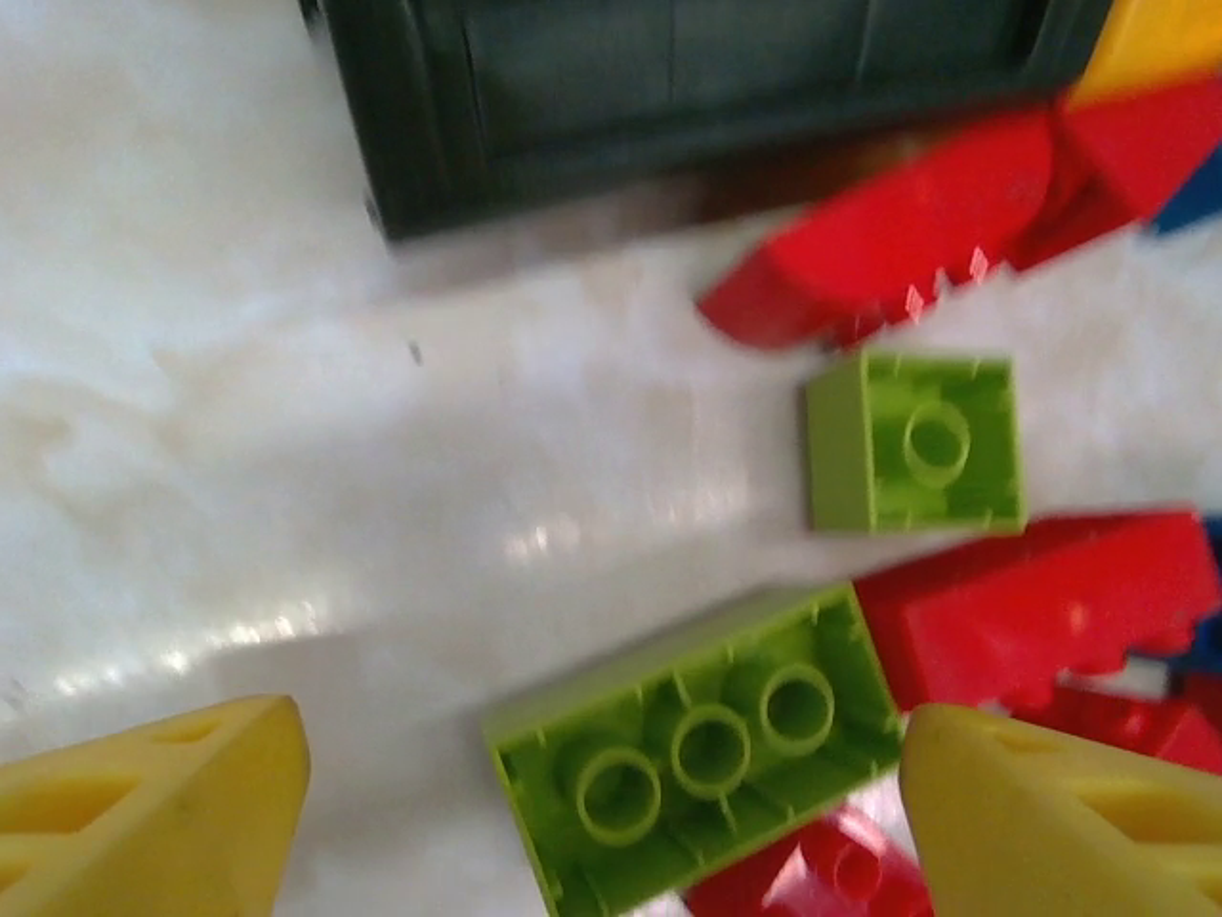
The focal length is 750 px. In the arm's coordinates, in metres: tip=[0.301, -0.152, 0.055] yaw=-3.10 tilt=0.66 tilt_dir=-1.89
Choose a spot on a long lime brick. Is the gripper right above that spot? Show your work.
Long lime brick: at (697, 765)
Where the gripper would land: (559, 705)
Offset right in the image ≈ 0.023 m
Offset up in the image ≈ -0.010 m
Image right, in the arm's axes = (cos(yaw), sin(yaw)) = (cos(-3.10), sin(-3.10)) = (-0.999, -0.042)
Image up, in the arm's axes = (-sin(yaw), cos(yaw)) = (0.042, -0.999)
Move = offset right · image right + offset up · image up = 0.023 · (-0.999, -0.042) + (-0.010) · (0.042, -0.999) = (-0.023, 0.009) m
Goal = tip + move = (0.301, -0.152) + (-0.023, 0.009) = (0.278, -0.143) m
Length of the move = √((-0.023)² + 0.009²) = 0.025 m
Lined up (within 0.02 m)? 0.025 ≥ 0.02, so no
